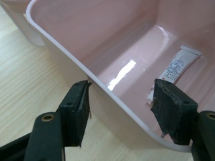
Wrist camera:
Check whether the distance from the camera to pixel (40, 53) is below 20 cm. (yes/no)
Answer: no
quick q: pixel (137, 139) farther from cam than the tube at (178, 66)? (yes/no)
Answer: no
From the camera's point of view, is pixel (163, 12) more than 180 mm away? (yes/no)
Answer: yes
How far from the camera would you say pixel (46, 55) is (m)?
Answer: It's about 0.248 m away.
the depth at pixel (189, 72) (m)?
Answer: That's 0.235 m.
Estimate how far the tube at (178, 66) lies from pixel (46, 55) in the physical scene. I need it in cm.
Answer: Roughly 21.9 cm in a straight line.
